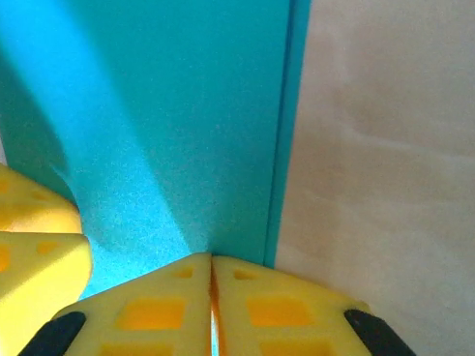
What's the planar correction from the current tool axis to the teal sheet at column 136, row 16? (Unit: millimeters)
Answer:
left by 18 millimeters, up by 59 millimeters
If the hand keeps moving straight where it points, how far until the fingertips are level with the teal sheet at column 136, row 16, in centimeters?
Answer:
1.1 centimeters
